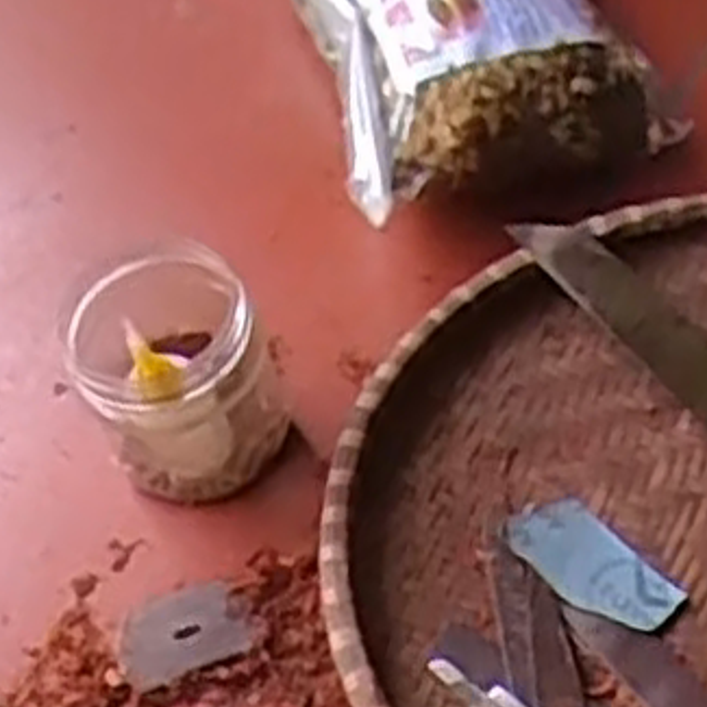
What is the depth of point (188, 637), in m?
0.56
